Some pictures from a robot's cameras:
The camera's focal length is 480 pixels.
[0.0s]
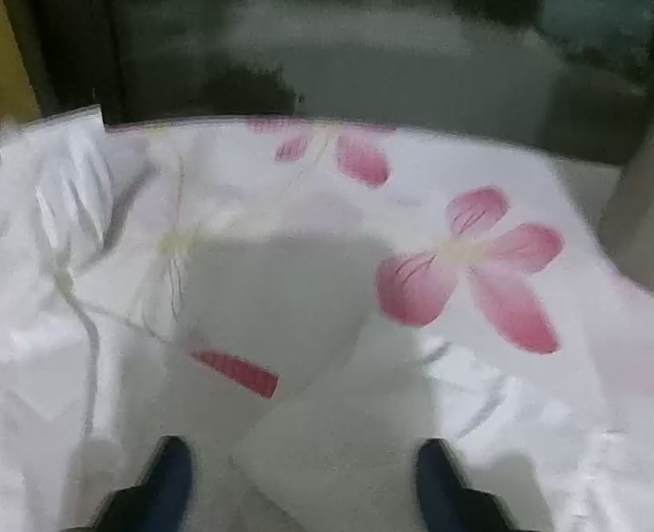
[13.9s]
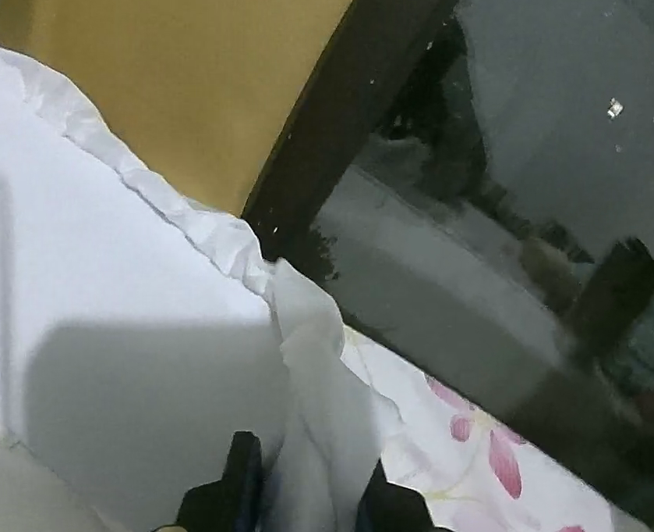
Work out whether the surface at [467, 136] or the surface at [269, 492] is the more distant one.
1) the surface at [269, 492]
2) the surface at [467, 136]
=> 2) the surface at [467, 136]
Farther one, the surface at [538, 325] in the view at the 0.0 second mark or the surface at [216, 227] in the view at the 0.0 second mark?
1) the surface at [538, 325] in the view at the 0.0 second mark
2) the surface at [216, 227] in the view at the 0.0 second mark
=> 2) the surface at [216, 227] in the view at the 0.0 second mark
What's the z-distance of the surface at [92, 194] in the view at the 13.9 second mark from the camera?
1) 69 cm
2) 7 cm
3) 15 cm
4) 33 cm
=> 3) 15 cm
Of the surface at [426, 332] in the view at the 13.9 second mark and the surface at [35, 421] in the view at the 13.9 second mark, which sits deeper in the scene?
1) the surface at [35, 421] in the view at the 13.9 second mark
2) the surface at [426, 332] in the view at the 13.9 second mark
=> 2) the surface at [426, 332] in the view at the 13.9 second mark
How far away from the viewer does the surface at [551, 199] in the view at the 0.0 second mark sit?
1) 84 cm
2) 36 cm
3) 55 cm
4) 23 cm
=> 4) 23 cm
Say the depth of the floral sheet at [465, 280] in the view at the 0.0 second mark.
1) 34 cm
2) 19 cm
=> 2) 19 cm
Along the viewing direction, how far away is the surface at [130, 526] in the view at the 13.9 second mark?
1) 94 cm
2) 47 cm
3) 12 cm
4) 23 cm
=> 3) 12 cm
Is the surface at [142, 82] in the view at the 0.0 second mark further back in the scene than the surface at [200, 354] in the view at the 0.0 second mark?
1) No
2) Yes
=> 2) Yes
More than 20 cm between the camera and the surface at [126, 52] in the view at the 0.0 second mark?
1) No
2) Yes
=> 2) Yes
